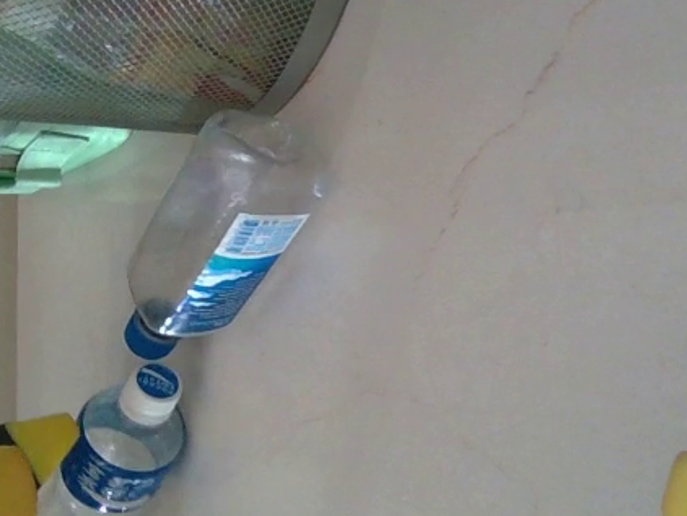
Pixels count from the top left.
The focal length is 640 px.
Operator: Does the blue label near 254,240 lie closer than 30 cm to the tips of the claw?
A: Yes
B: No
Robot: A
Operator: Check: the longer blue-labelled bottle near 248,188 lies to the left of the end effector?
A: Yes
B: No
Robot: A
Operator: Tell me whether the jaws would still fall short of the longer blue-labelled bottle near 248,188 once pushed 13 cm along their axis.
A: No
B: Yes
Robot: B
